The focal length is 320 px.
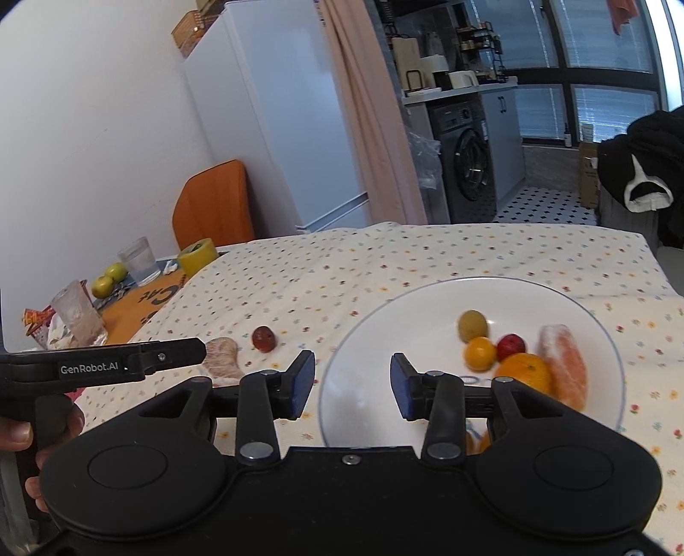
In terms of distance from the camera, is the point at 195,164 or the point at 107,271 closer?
the point at 107,271

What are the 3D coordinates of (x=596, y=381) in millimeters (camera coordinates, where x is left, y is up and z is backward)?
(-160, -65, -155)

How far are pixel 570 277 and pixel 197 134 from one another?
1.475 meters

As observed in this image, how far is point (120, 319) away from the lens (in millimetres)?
529

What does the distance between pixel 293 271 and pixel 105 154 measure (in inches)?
46.52

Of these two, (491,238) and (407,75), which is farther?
(407,75)

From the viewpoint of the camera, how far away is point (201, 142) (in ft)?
4.055

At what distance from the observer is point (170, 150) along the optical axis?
1153 mm

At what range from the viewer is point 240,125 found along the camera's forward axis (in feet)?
3.285

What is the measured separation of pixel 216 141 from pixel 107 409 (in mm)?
1194

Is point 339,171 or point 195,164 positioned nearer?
point 339,171

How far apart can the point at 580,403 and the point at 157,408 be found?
0.209 m

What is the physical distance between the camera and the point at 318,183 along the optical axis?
108.7 cm

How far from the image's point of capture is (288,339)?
33.2 cm

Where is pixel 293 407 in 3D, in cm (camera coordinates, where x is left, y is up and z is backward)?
(1.8, -3.9, -9.3)

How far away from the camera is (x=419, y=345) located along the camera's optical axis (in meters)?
0.258

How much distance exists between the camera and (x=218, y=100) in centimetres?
100.2

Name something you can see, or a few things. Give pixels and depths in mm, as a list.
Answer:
- red fruit (511, 347): 210 mm
- white plate (596, 327): 177 mm
- peeled segment (564, 367): 159 mm
- green-brown fruit (472, 326): 239 mm
